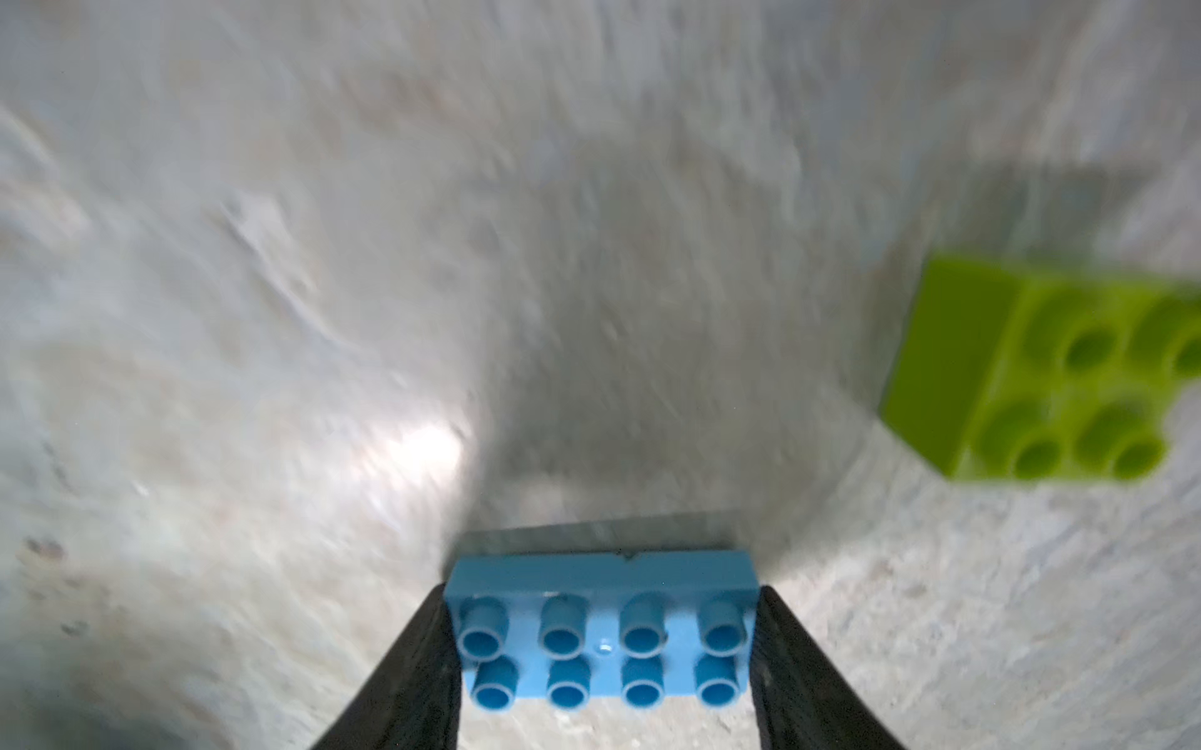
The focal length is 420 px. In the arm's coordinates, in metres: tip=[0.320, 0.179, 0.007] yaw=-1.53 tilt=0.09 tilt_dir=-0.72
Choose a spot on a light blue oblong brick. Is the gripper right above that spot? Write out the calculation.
Light blue oblong brick: at (601, 622)
Going straight down, the gripper lands at: (614, 610)
Error right in the picture: about -0.003 m
Error up in the picture: about 0.003 m
Picture right, in the arm's axes = (cos(yaw), sin(yaw)) = (cos(-1.53), sin(-1.53)) = (0.041, -0.999)
Picture up, in the arm's axes = (-sin(yaw), cos(yaw)) = (0.999, 0.041)
Move = error right * picture right + error up * picture up = -0.003 * (0.041, -0.999) + 0.003 * (0.999, 0.041) = (0.003, 0.003) m
New position = tip + move = (0.320, 0.179) + (0.003, 0.003) = (0.323, 0.182) m
Distance to move = sqrt(0.003^2 + 0.003^2) = 0.004 m
Lined up (within 0.02 m)? 0.004 < 0.02, so yes
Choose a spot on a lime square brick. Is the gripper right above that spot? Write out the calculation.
Lime square brick: at (1039, 370)
Going straight down, the gripper lands at: (614, 610)
Error right in the picture: about 0.062 m
Error up in the picture: about 0.060 m
Picture right, in the arm's axes = (cos(yaw), sin(yaw)) = (cos(-1.53), sin(-1.53)) = (0.041, -0.999)
Picture up, in the arm's axes = (-sin(yaw), cos(yaw)) = (0.999, 0.041)
Move = error right * picture right + error up * picture up = 0.062 * (0.041, -0.999) + 0.060 * (0.999, 0.041) = (0.062, -0.059) m
New position = tip + move = (0.320, 0.179) + (0.062, -0.059) = (0.382, 0.120) m
Distance to move = sqrt(0.062^2 + (-0.059)^2) = 0.086 m
Lined up (within 0.02 m)? 0.086 >= 0.02, so no
